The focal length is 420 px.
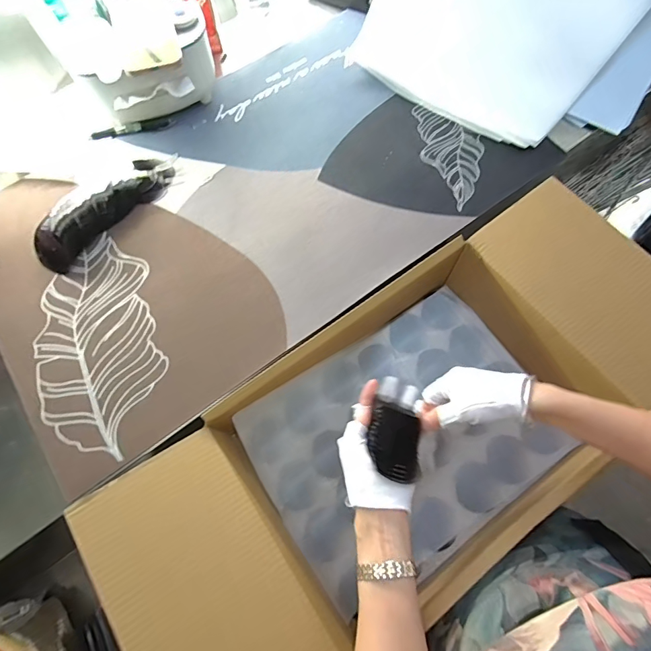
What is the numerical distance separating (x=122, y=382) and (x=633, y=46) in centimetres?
83.7

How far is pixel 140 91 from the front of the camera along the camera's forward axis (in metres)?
0.619

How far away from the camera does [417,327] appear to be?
2.157 feet

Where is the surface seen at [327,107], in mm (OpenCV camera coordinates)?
(3, -352, 673)

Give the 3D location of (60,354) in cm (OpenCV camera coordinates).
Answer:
(-33.2, 3.6, 52.1)

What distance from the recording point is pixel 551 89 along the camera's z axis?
0.687m

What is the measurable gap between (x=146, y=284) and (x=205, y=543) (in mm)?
327

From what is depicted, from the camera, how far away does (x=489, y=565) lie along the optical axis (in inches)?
17.88

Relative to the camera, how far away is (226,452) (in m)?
0.484

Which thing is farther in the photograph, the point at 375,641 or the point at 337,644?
the point at 337,644

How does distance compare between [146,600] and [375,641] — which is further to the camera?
[146,600]

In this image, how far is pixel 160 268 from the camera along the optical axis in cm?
56.4

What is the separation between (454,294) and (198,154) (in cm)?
45.8

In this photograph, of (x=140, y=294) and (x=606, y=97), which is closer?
(x=140, y=294)

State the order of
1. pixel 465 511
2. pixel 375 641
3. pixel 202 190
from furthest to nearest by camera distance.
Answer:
pixel 202 190 > pixel 465 511 > pixel 375 641

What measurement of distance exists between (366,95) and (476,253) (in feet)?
1.041

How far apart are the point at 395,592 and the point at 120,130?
736mm

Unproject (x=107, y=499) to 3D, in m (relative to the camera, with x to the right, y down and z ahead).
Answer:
(-0.228, 0.182, 0.436)

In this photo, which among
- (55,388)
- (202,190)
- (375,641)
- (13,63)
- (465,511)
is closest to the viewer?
(375,641)

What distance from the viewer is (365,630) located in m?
0.372

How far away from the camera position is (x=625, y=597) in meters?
0.238

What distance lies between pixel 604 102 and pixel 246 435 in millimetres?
709

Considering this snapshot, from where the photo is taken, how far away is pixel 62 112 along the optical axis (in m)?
0.679
